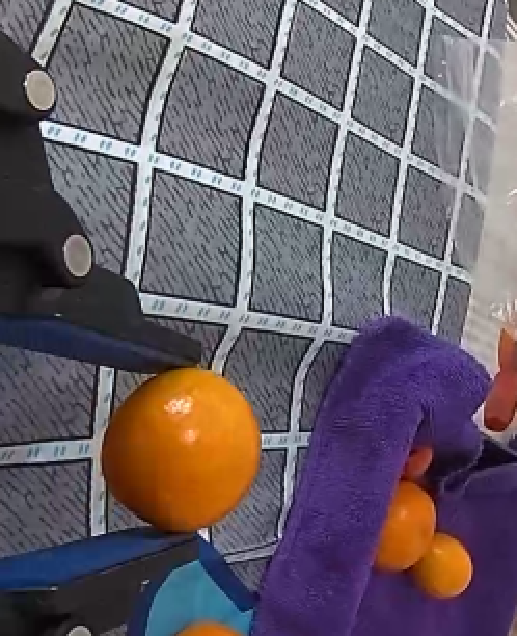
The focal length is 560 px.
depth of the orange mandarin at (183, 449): 0.103 meters
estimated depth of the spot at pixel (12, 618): 0.064 meters
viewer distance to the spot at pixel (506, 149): 0.271 meters
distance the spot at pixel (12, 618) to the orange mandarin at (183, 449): 0.046 meters
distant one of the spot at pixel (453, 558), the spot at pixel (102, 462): the spot at pixel (453, 558)
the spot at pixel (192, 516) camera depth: 0.105 meters
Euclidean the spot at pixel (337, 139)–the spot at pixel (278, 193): 0.039 meters
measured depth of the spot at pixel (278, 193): 0.190 meters
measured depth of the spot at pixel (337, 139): 0.208 meters
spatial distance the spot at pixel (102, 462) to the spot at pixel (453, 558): 0.206 meters
